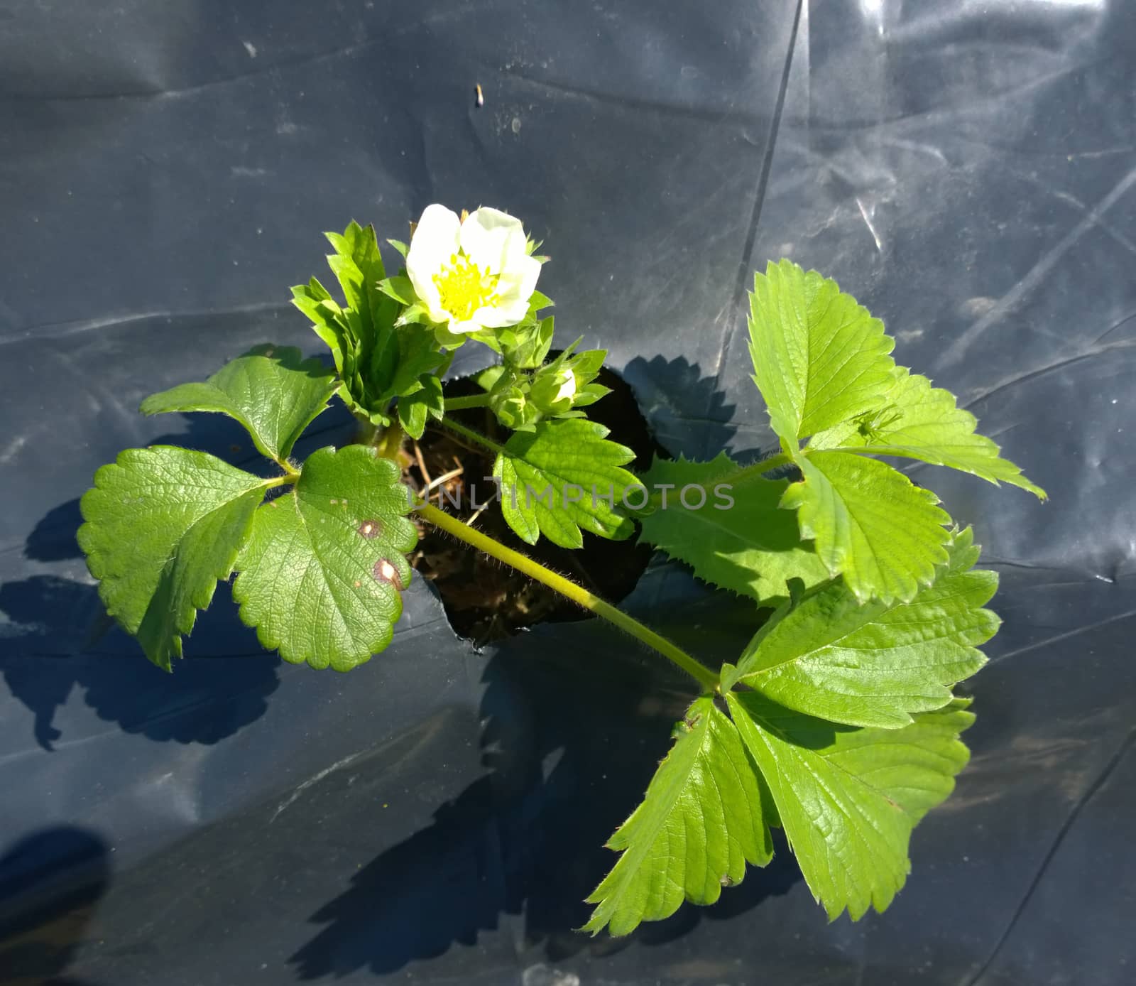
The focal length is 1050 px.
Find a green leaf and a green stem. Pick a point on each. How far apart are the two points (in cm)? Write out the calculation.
Green leaf: pixel (875, 648), depth ≈ 22.2 cm
Green stem: pixel (569, 593), depth ≈ 22.7 cm
Gap across the image ≈ 6.5 cm
Depth gap = 22.7 − 22.2 = 0.5 cm
Straight-line distance = √(gap across the image² + depth gap²) = √(6.5² + 0.5²) = 6.5 cm
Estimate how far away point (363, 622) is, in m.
0.206
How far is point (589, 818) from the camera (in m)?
0.258
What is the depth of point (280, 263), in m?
0.246
